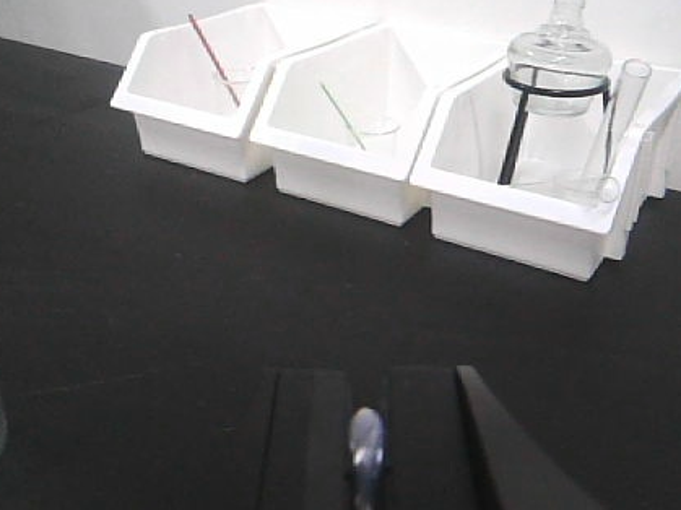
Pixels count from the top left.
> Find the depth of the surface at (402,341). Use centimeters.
51.8 cm.
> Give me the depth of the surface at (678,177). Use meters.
0.721 m.
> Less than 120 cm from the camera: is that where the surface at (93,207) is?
Yes.
